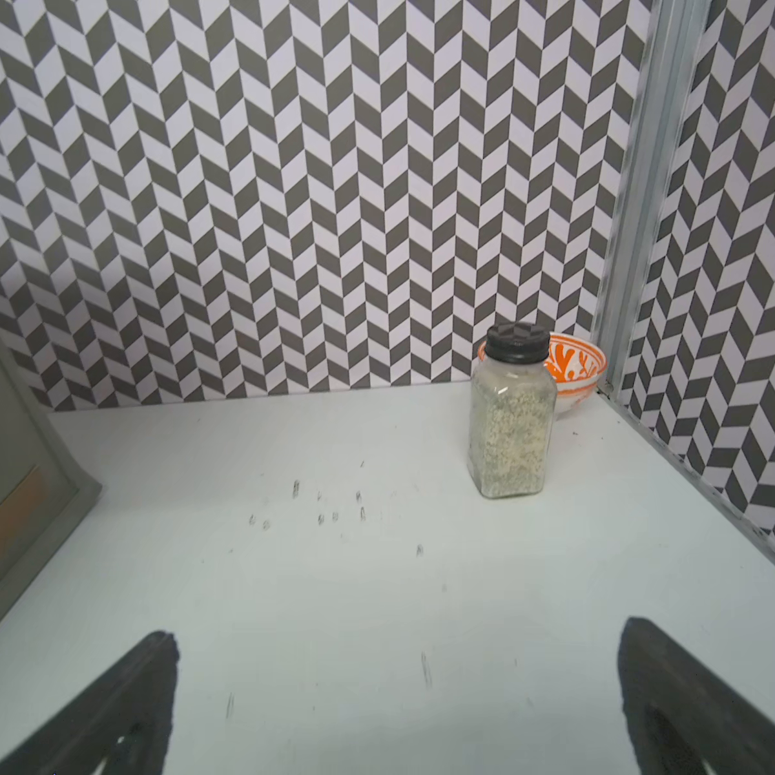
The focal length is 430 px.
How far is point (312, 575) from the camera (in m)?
0.284
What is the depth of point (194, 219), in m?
0.448
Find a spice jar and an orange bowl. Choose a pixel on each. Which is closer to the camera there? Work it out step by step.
Spice jar: pixel (514, 422), depth ~ 30.3 cm
Orange bowl: pixel (577, 374), depth ~ 43.2 cm
Comparison: 30.3 < 43.2
Closer to the camera: spice jar
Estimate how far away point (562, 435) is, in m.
0.427
